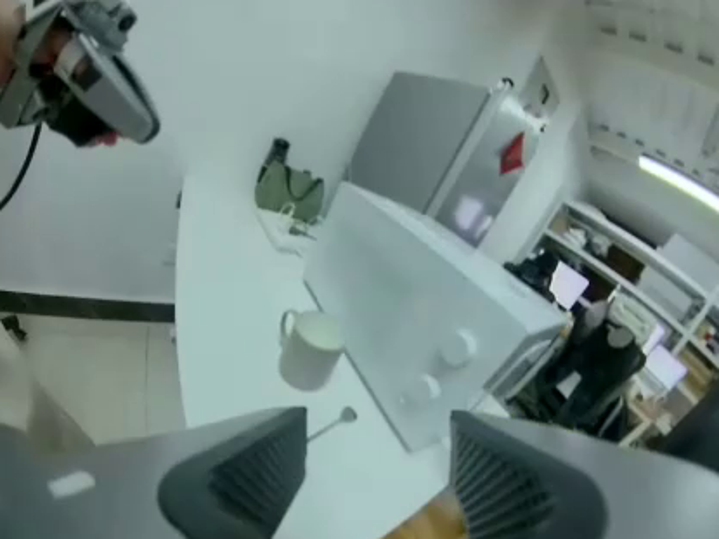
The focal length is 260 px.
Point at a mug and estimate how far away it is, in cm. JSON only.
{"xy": [312, 345], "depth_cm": 32.9}
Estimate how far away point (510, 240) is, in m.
2.520
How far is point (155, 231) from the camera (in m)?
0.881
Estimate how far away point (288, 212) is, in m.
0.895
